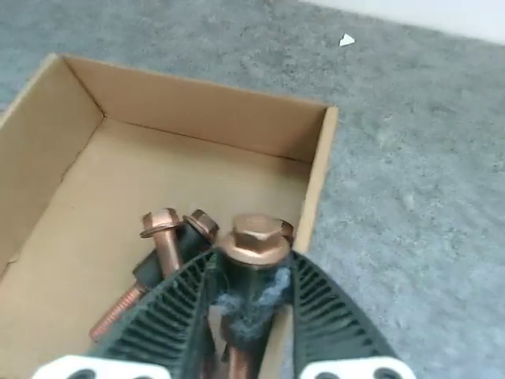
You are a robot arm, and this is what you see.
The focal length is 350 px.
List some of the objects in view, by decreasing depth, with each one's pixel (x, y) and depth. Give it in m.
1. white paper scrap: [346, 39]; 0.248 m
2. cardboard box: [87, 148]; 0.215 m

